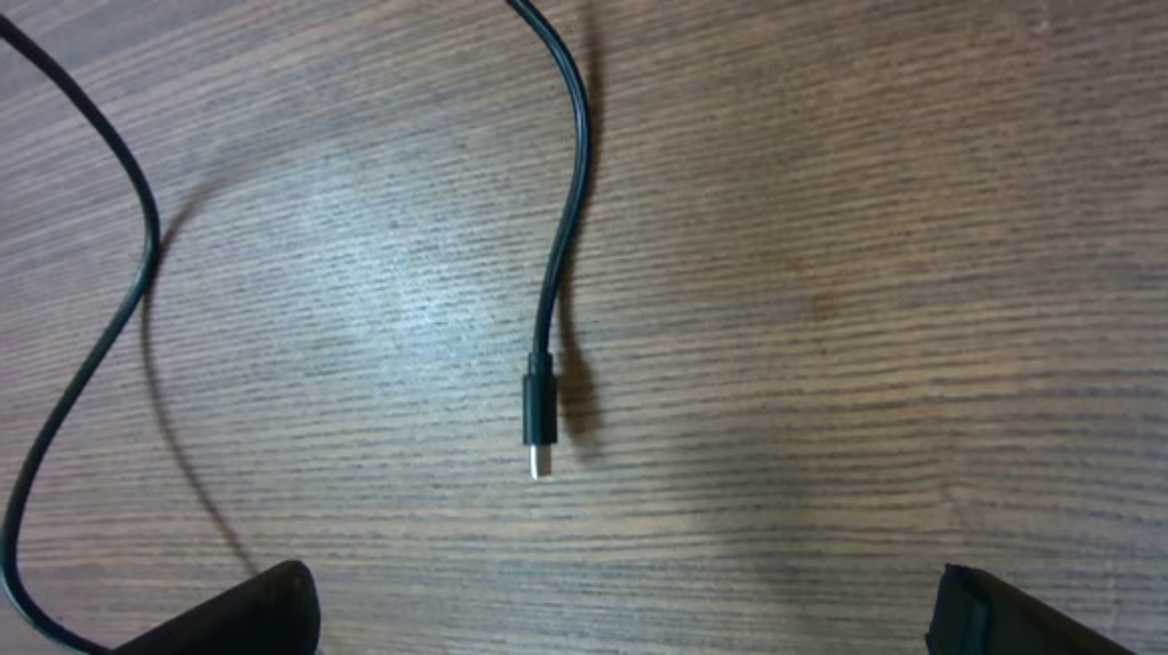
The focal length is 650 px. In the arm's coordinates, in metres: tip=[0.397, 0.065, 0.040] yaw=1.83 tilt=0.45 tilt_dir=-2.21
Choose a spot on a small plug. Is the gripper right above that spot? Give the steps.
Small plug: pixel (541, 381)
Spot straight below the gripper: (702, 498)
Error right in the picture ≈ -0.036 m
Error up in the picture ≈ 0.025 m
Picture right, in the arm's axes = (cos(yaw), sin(yaw)) = (cos(1.83), sin(1.83)) = (-0.256, 0.967)
Picture up, in the arm's axes = (-sin(yaw), cos(yaw)) = (-0.967, -0.256)
Move = error right × picture right + error up × picture up = -0.036 × (-0.256, 0.967) + 0.025 × (-0.967, -0.256) = (-0.015, -0.041) m
Target = tip + move = (0.397, 0.065) + (-0.015, -0.041) = (0.382, 0.024) m
Distance to move = √((-0.015)² + (-0.041)²) = 0.044 m
Lined up (within 0.02 m)? 0.044 ≥ 0.02, so no
